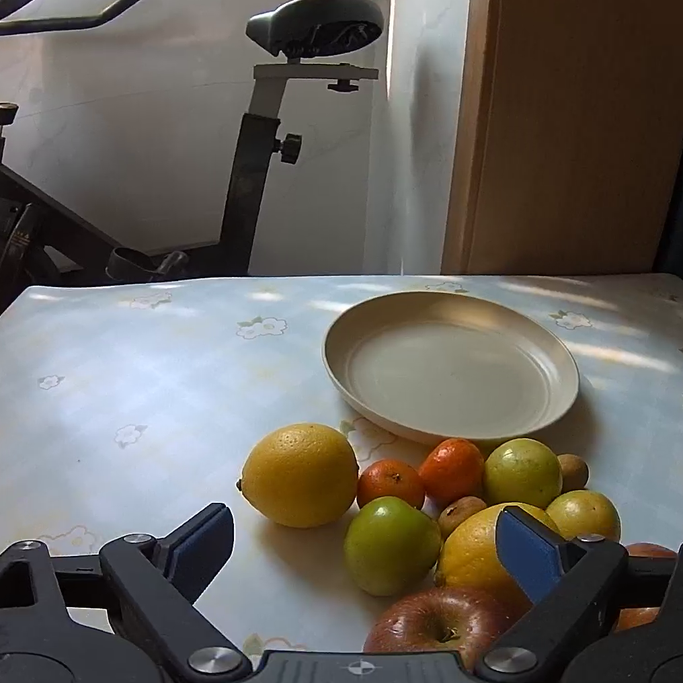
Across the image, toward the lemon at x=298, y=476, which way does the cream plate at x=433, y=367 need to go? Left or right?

Left.

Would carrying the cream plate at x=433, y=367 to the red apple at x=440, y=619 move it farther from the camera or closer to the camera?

Closer.

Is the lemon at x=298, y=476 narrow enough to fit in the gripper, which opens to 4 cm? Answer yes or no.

No.

